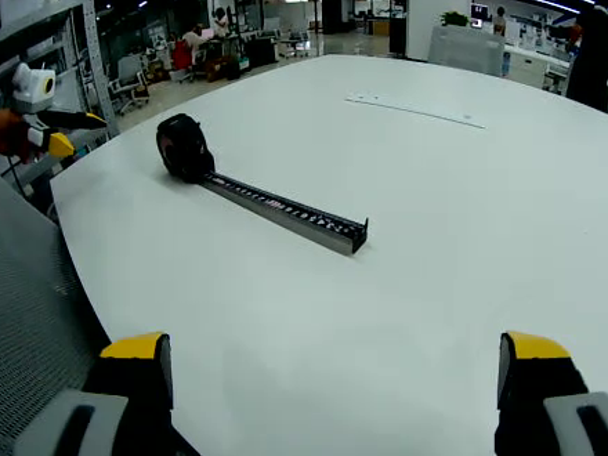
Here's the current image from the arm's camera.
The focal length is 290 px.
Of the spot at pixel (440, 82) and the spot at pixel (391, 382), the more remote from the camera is the spot at pixel (440, 82).
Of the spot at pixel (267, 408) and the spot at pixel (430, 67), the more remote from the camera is the spot at pixel (430, 67).
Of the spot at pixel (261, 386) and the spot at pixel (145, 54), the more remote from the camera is the spot at pixel (145, 54).
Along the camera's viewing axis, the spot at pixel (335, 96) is 61.4 centimeters out.
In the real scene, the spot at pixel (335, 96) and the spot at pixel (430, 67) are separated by 53.9 centimeters, point to point.
